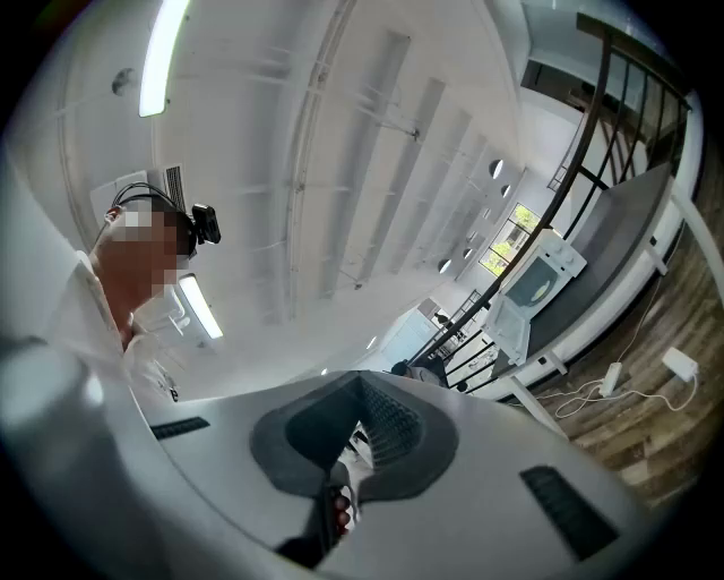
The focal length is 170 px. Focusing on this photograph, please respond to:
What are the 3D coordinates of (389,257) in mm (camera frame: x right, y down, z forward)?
(1007, -1065, 5734)

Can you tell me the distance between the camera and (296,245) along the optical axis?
2.824m

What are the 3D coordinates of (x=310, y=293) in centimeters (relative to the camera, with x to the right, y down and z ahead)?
(-129.4, 13.0, 437.6)

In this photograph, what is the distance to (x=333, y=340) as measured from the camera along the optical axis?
169.89 inches

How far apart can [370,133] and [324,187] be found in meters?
1.263

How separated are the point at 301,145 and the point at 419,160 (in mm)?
3014

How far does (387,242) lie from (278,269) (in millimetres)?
3335

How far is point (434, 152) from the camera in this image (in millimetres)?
3478

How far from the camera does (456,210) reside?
5800 mm

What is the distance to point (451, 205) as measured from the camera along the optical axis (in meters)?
5.486

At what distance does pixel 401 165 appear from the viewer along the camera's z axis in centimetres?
341.4

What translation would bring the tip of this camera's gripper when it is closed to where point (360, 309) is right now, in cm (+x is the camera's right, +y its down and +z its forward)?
(1.2, 57.6, 502.8)

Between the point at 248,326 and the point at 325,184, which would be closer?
the point at 325,184

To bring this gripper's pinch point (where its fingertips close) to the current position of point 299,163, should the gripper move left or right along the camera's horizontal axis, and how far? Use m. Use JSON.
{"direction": "left", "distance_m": 0.799}

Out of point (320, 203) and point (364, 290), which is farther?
point (364, 290)

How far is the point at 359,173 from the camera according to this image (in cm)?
282.5

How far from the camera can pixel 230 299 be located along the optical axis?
2.694 metres

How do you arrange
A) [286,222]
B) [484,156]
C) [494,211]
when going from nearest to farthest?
1. [286,222]
2. [484,156]
3. [494,211]

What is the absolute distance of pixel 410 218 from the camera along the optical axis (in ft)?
16.094

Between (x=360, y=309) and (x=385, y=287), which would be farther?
(x=385, y=287)

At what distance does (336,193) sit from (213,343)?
155.06 inches

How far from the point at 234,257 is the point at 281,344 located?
2.364 m

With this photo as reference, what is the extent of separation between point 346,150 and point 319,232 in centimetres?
160.2

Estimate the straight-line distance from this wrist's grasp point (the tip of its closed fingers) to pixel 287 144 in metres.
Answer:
2.558

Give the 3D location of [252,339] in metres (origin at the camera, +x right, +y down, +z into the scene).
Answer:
(-2.573, 1.207, 3.646)

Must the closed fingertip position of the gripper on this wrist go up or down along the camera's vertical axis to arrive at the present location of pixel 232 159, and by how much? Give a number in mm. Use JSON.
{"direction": "up", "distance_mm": 1624}

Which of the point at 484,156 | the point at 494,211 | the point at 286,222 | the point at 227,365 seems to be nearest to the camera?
the point at 286,222
